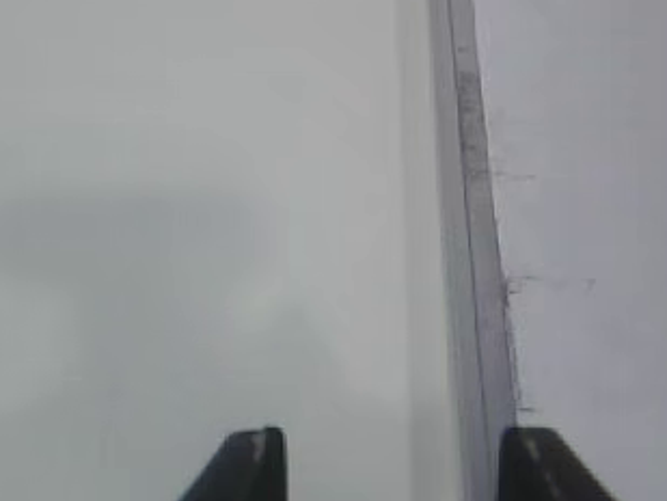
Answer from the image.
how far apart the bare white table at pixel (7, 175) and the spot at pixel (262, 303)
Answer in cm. The distance from the bare white table at pixel (7, 175) to the spot at pixel (262, 303) is 11.4 cm.
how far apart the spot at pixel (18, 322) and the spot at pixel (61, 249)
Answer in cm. The distance from the spot at pixel (18, 322) to the spot at pixel (61, 249) is 3.3 cm.
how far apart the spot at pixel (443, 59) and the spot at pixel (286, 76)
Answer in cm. The distance from the spot at pixel (443, 59) to the spot at pixel (286, 76) is 6.7 cm.
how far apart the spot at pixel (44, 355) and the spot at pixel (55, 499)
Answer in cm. The distance from the spot at pixel (44, 355) to the spot at pixel (55, 499) is 5.3 cm.
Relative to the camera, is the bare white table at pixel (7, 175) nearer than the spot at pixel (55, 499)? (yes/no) No.
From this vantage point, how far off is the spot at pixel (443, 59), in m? The spot at pixel (443, 59) lies at roughly 0.448 m from the camera.
